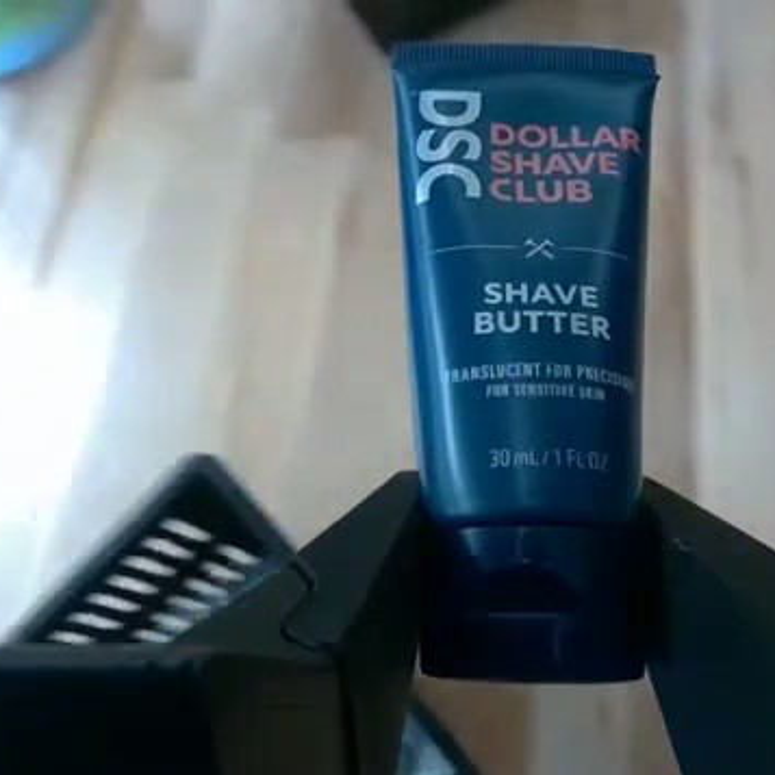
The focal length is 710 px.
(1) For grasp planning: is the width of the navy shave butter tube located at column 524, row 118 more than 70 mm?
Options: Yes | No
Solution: No
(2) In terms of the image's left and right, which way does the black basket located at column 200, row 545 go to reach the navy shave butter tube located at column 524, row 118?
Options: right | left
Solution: right
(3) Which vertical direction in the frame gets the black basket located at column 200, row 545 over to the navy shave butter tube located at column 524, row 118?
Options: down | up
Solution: up
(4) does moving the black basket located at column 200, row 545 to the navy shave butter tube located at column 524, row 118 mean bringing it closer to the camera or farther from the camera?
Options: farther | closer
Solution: closer
